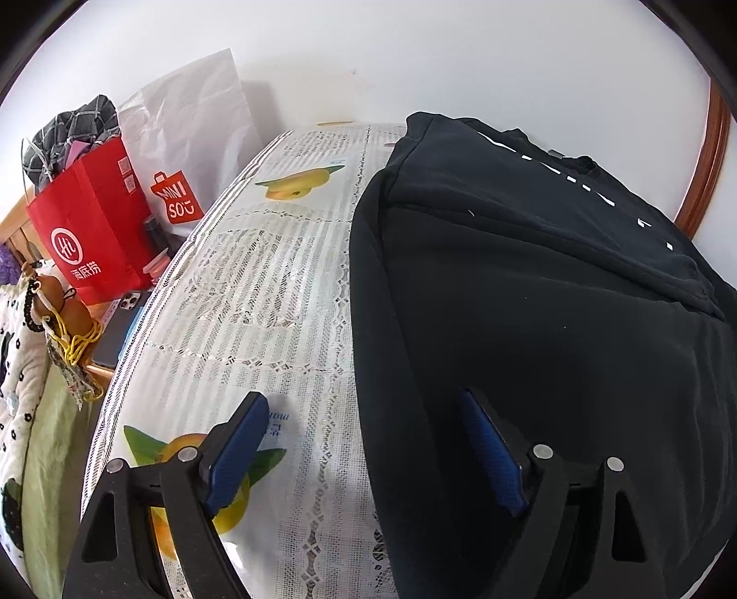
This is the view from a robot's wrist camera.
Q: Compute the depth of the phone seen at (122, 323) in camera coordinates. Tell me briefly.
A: The camera is 0.324 m from the phone seen at (122, 323).
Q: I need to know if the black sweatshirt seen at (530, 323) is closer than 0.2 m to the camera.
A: yes
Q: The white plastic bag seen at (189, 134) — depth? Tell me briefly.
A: Maybe 0.283 m.
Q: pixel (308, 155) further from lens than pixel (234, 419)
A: yes
